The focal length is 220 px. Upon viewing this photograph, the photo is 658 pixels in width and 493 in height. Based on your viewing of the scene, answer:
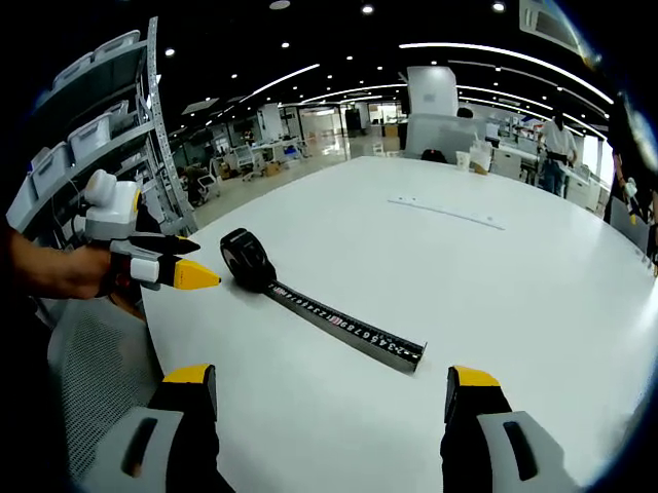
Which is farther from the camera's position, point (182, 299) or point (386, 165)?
point (386, 165)

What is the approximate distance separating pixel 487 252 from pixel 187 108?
5978 millimetres

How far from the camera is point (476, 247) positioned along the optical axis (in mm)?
319

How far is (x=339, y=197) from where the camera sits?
565mm

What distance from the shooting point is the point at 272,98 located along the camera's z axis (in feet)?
14.41

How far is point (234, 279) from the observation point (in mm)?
342

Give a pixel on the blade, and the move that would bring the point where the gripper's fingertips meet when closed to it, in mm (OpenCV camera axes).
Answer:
[343, 327], offset (9, 8, 102)

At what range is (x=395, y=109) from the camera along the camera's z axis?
4436 mm

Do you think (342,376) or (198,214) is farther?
(198,214)

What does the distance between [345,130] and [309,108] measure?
1.20 metres

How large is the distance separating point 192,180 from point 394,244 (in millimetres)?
4466

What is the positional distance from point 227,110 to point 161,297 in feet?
20.30

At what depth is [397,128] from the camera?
460.5 centimetres

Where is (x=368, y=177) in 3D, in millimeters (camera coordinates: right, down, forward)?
(126, -292, 698)

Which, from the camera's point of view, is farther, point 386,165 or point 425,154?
point 425,154

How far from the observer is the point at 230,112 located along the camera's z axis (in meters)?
4.35

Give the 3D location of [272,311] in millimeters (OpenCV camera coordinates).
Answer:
(-77, 65, 274)

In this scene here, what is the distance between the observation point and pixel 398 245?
352 millimetres
